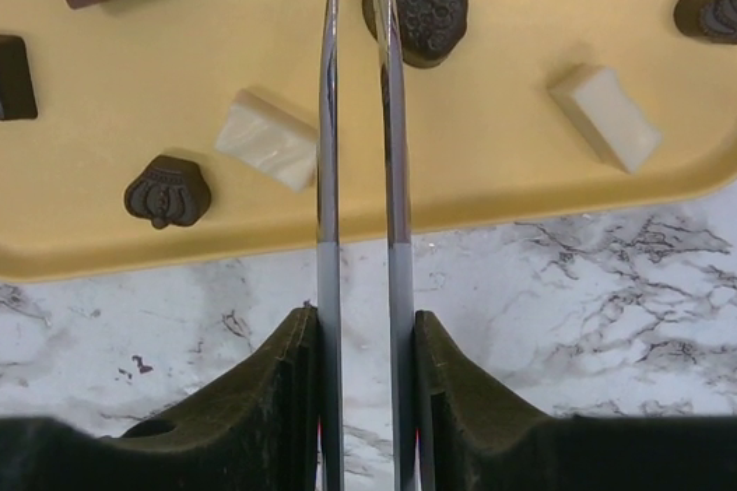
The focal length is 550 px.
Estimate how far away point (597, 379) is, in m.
0.245
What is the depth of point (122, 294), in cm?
22.1
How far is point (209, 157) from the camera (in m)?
0.197
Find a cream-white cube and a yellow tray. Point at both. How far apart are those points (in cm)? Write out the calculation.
Cream-white cube: pixel (590, 95), depth ≈ 17.3 cm
Yellow tray: pixel (140, 73), depth ≈ 18.4 cm
Offset across the image ≈ 14.9 cm
Depth offset = 18.4 - 17.3 = 1.1 cm
Total distance = √(offset across the image² + depth offset²) = √(14.9² + 1.1²) = 14.9 cm
